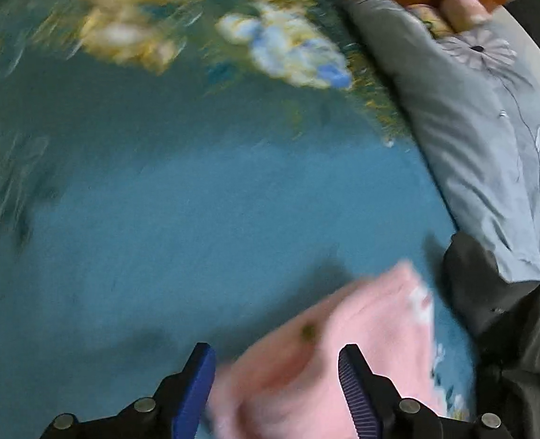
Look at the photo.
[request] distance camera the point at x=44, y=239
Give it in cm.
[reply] Around 11.8 cm.
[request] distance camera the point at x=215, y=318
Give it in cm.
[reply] Around 15.2 cm.
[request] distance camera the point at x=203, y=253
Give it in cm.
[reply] Around 16.4 cm.
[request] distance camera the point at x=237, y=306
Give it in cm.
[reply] Around 16.1 cm.
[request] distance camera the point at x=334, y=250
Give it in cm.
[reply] Around 21.6 cm.
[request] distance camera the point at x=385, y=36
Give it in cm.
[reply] Around 42.5 cm.
